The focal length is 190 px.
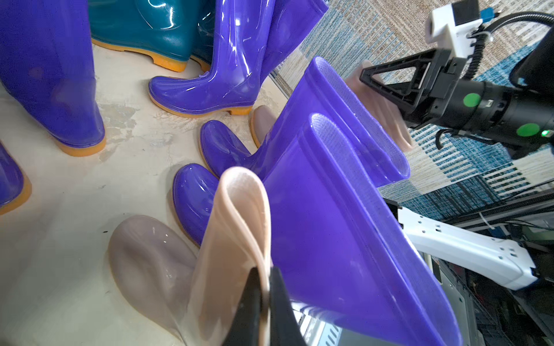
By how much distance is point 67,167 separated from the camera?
278mm

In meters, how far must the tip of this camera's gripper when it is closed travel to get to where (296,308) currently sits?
0.134

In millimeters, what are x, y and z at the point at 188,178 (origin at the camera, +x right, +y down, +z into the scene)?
(-131, 16, 319)

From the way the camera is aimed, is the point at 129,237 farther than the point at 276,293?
Yes

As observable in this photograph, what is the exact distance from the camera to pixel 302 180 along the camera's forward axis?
0.157m

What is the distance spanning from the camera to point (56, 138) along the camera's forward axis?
0.262 m

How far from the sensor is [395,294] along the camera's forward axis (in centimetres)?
11.9

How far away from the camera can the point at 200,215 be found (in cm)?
30.1

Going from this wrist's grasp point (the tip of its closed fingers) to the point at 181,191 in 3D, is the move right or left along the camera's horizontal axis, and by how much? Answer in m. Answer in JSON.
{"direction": "left", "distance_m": 0.137}

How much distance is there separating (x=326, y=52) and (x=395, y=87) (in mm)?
446

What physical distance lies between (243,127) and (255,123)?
0.034m

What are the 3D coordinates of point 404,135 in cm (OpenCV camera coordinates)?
(21.2, -4.7, 30.0)

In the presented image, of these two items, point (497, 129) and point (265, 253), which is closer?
point (265, 253)

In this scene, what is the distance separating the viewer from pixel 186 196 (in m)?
0.308

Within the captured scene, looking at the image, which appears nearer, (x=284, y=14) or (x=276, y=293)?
(x=276, y=293)

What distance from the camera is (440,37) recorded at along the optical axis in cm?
25.5

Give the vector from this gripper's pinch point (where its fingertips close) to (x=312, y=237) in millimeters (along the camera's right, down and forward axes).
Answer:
(37, 3, 64)

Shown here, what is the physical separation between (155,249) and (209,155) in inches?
7.01

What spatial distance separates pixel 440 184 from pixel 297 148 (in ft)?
2.187

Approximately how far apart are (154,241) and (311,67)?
0.283m

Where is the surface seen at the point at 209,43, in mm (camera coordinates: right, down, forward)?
(-136, -275, 457)

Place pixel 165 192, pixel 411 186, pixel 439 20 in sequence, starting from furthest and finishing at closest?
pixel 411 186
pixel 165 192
pixel 439 20

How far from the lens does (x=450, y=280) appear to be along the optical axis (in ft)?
2.119

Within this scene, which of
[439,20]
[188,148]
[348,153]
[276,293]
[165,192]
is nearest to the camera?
[276,293]

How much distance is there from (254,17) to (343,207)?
417 mm

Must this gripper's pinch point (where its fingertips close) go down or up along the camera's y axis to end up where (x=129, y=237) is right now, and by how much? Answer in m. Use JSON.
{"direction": "down", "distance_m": 0.034}

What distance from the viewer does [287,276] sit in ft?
0.610
